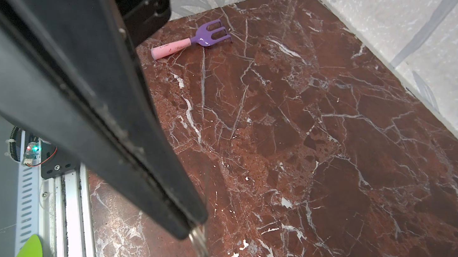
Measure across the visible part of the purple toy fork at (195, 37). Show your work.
Real size ≈ 20.1 cm
Edges: (151, 53), (225, 28)
Size in pixels = √((225 - 151)² + (53 - 28)²) = 78 px
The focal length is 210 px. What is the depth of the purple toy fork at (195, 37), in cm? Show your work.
Depth = focal length · real size / size in pixels = 210 · 20.1 / 78 = 54.1 cm
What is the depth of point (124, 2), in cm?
8.8
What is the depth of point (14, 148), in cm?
45.2
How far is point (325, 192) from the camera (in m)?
0.38
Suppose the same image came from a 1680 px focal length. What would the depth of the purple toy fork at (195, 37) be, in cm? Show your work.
Depth = focal length · real size / size in pixels = 1680 · 20.1 / 78 = 432.9 cm
